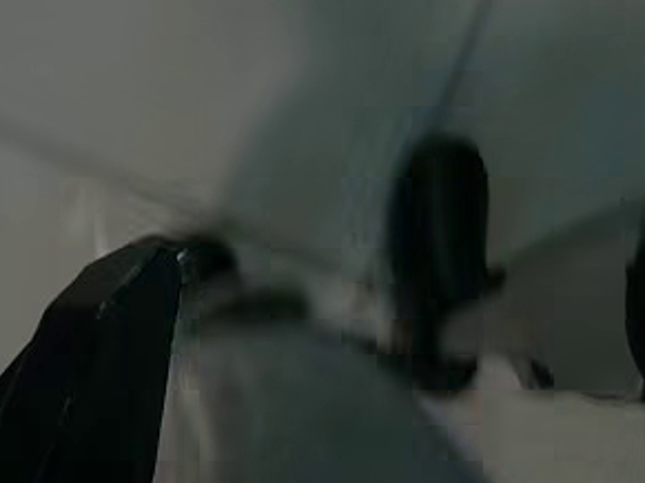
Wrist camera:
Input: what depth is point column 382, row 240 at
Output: 652 mm.
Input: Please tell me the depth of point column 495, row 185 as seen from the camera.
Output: 674 mm.
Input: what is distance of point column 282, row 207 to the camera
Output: 634 mm.
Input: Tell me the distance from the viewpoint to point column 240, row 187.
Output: 623 mm.
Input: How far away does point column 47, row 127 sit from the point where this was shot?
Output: 579 mm.
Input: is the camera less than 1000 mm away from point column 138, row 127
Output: Yep.
